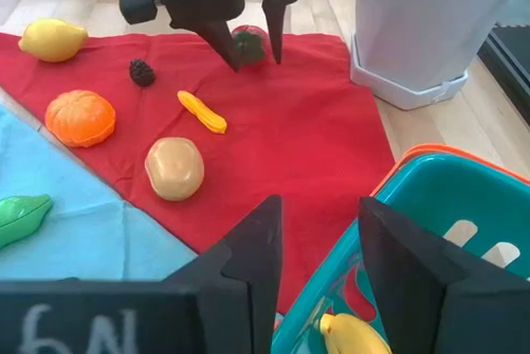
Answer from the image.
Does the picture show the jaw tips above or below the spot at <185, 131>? Below
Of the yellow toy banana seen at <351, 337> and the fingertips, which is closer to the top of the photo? The fingertips
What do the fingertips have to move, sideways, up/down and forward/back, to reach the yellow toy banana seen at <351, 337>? Right: 0.029 m; down: 0.108 m; forward: 0.053 m
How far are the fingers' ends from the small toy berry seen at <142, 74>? Roughly 0.296 m
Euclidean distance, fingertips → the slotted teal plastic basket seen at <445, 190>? Roughly 0.135 m
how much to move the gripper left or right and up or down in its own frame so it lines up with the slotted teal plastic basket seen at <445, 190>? Right: 0.089 m; down: 0.034 m
